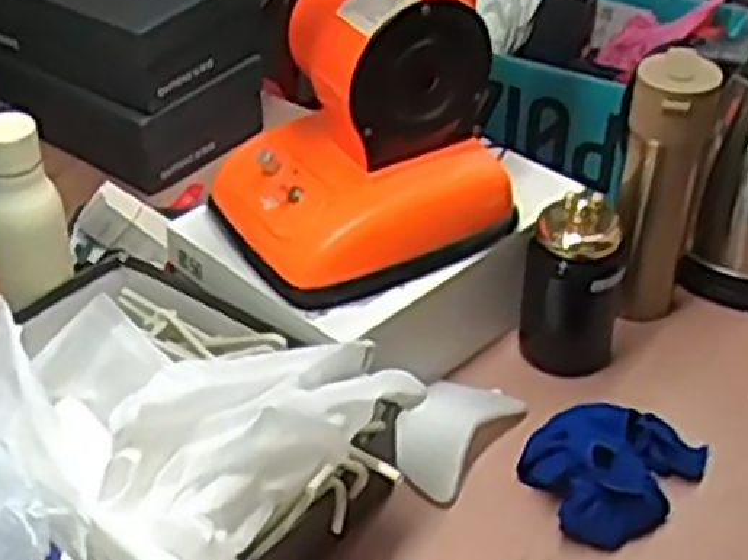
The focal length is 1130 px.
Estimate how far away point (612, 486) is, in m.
0.821
